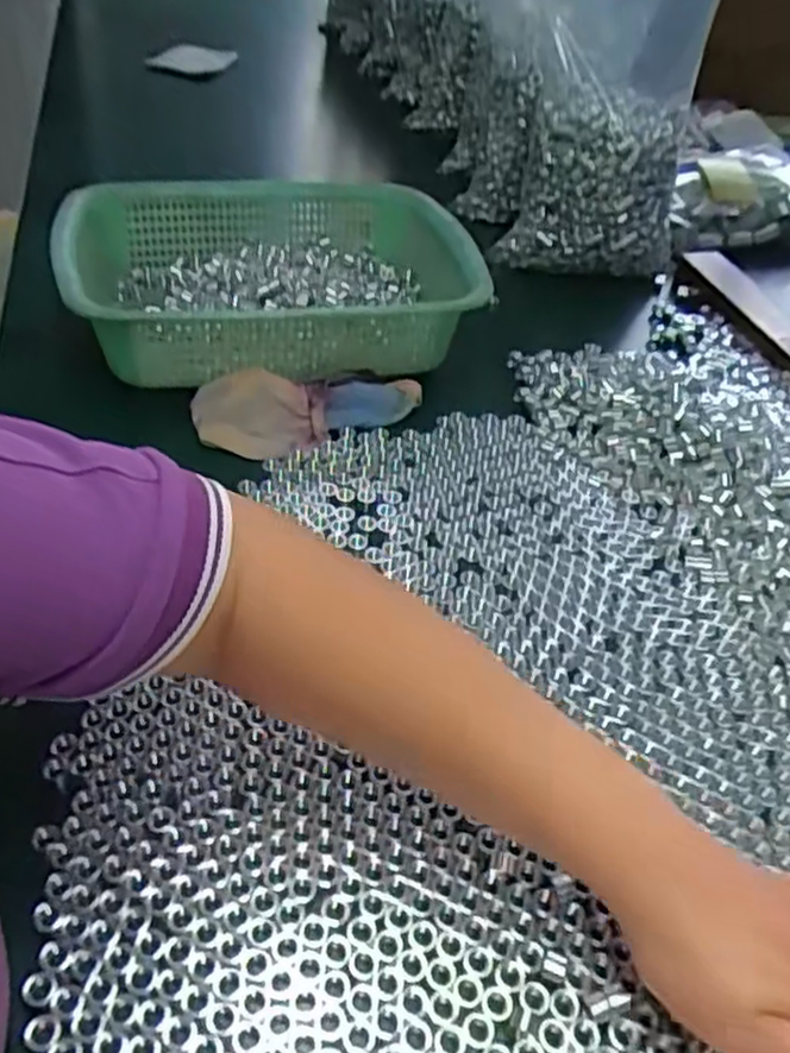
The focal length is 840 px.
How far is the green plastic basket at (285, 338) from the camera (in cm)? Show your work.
Edge pixels: (58, 288), (490, 277)
True span ≈ 34.1 cm
Span in pixels = sqrt((490 - 58)^2 + (288 - 277)^2) = 432 px
Distance from the camera = focal length * true span / span in pixels = 840 * 34.1 / 432 = 66.3 cm
